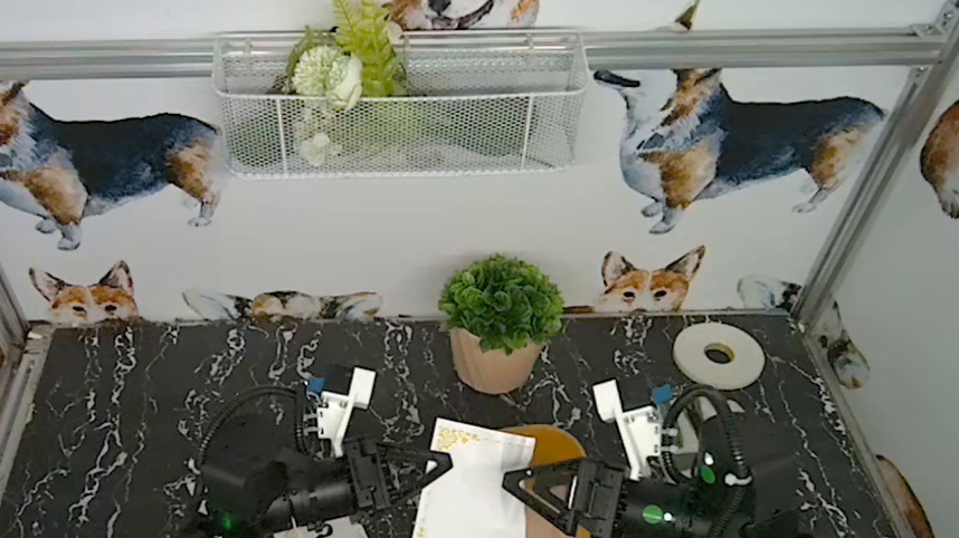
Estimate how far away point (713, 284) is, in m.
1.257
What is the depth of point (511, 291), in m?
1.025
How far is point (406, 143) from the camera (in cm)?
89.9
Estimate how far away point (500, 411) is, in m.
1.145
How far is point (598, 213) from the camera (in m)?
1.144
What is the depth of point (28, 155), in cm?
105.2
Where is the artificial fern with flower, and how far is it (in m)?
(330, 73), 0.837 m
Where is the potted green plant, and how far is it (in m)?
(497, 311), 1.013 m
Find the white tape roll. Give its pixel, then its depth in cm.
(690, 347), 121.0 cm
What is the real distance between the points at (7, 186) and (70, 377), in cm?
27.1
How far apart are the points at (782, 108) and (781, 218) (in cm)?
17.3
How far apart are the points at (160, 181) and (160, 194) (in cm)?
2.1
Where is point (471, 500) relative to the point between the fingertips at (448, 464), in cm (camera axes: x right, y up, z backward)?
2.1, -3.3, 0.4
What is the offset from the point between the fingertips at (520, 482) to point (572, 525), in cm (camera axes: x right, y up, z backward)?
2.8, -2.5, 8.9
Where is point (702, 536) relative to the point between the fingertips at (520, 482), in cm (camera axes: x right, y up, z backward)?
12.8, -3.2, 10.2
